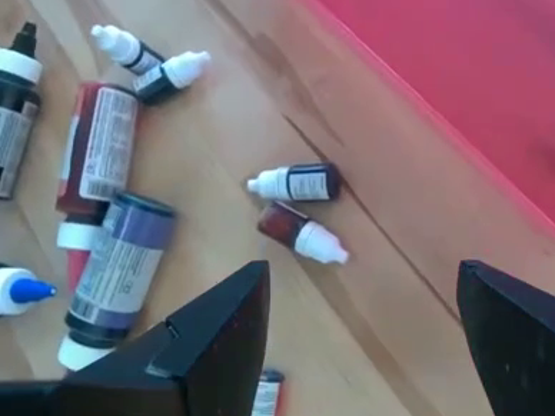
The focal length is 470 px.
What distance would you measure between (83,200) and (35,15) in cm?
17.9

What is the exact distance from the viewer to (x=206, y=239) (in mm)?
268

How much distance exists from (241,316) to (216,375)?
0.042ft

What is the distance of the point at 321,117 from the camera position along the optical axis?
0.825 ft

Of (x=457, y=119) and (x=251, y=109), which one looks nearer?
(x=457, y=119)

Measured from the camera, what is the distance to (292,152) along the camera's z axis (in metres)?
0.26

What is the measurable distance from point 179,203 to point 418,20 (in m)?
0.17

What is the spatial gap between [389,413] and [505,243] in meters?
0.10

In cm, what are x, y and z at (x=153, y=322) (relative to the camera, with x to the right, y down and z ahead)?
(-6.9, 6.5, 27.3)

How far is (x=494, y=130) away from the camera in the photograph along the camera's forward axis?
21.2 centimetres

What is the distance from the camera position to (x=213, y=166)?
27.4 cm

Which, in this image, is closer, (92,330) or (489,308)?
(489,308)

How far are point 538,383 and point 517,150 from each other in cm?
16.2

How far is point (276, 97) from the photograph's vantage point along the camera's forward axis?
0.869ft

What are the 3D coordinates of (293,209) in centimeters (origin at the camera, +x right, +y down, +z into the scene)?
(0.9, 0.1, 24.9)

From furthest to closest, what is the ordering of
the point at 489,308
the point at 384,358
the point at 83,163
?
the point at 83,163 → the point at 384,358 → the point at 489,308

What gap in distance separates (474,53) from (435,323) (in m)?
0.13

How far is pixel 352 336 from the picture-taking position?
22.5cm

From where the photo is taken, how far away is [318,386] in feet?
0.75

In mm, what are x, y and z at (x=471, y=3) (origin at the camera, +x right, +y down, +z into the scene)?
(98, -104, 226)

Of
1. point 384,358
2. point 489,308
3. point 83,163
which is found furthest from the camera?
point 83,163

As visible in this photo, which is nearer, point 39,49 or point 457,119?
point 457,119

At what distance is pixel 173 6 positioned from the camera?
0.31m
